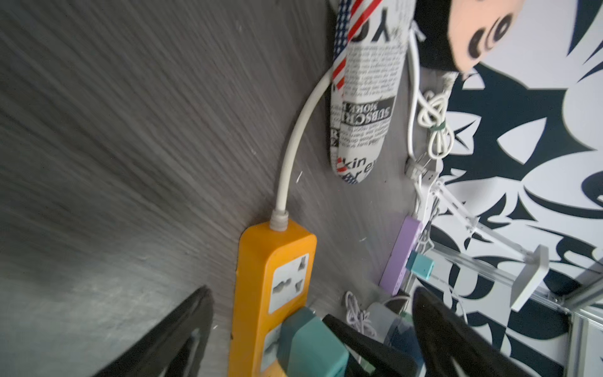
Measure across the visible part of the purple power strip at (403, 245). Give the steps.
Actual size ≈ 15.3 cm
Endpoints: (387, 291), (414, 218)
Size in pixels = √((414 - 387)² + (291 - 218)²) = 78 px
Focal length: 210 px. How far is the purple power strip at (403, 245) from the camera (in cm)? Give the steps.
Depth = focal length · actual size / size in pixels = 210 · 15.3 / 78 = 41.2 cm
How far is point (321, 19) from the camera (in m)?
0.139
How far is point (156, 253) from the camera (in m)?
0.104
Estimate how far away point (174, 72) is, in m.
0.090
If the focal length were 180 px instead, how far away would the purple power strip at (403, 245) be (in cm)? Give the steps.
Depth = focal length · actual size / size in pixels = 180 · 15.3 / 78 = 35.3 cm
